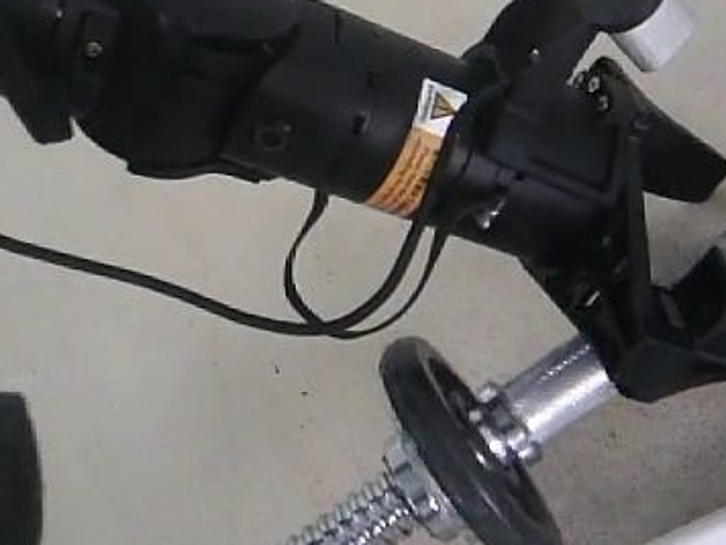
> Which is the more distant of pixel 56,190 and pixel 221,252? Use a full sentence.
Between pixel 221,252 and pixel 56,190, the one that lies farther from the camera is pixel 56,190.
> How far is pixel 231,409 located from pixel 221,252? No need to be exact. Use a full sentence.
In the real scene, pixel 231,409 and pixel 221,252 are separated by 106 mm, point to point.
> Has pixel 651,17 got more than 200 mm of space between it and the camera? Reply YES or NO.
YES.
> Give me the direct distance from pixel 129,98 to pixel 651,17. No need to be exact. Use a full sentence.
The Euclidean distance from pixel 129,98 to pixel 651,17 measures 147 mm.
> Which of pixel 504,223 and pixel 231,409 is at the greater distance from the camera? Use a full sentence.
Measured from the camera, the farther of pixel 504,223 and pixel 231,409 is pixel 231,409.
